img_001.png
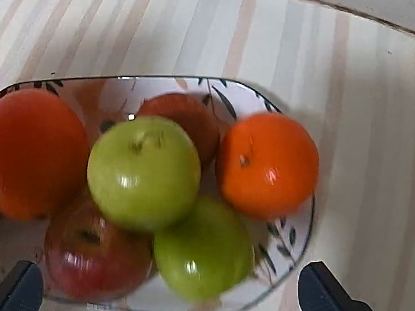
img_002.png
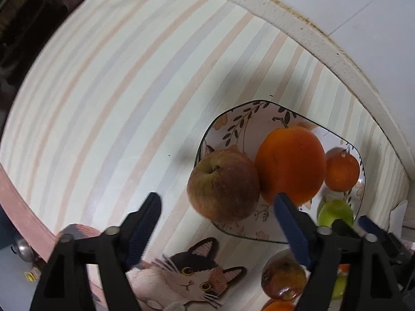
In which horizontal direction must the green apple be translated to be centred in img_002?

Left

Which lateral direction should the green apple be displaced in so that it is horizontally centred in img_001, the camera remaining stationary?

Right

